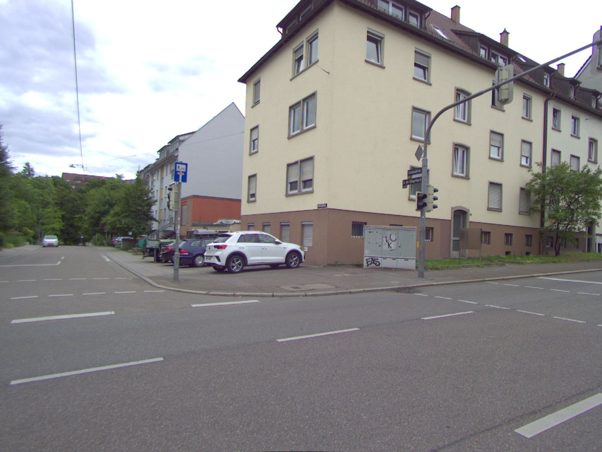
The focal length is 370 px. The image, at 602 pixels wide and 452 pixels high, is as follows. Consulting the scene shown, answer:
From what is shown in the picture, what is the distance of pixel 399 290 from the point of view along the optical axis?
10.7m

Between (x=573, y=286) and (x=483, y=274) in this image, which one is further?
(x=483, y=274)

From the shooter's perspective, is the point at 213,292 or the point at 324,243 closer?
the point at 213,292

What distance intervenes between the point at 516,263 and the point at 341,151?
9608 mm

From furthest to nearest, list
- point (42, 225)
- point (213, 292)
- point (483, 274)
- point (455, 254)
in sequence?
point (42, 225)
point (455, 254)
point (483, 274)
point (213, 292)

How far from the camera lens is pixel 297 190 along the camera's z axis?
17783 mm

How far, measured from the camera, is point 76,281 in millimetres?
11192

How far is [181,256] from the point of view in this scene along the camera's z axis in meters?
18.2

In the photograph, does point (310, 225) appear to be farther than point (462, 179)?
No

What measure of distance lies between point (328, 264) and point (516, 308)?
8.39 meters

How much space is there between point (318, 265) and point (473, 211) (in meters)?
11.2

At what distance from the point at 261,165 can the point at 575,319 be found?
17390 mm

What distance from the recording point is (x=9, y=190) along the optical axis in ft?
89.2

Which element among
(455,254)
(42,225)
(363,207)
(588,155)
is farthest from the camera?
(42,225)

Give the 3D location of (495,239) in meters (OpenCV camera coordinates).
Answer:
(11.73, 0.80, 22.42)

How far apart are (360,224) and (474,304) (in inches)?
370

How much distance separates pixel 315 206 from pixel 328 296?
7950 mm

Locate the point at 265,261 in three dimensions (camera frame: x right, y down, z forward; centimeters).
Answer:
(-145, 136, 1480)

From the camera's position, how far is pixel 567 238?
89.6ft

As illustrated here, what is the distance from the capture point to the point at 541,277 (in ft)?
43.2

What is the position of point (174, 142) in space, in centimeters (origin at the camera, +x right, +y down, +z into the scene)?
(-1557, -980, 4553)

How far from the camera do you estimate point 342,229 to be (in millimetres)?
16430

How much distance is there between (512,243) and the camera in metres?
23.3
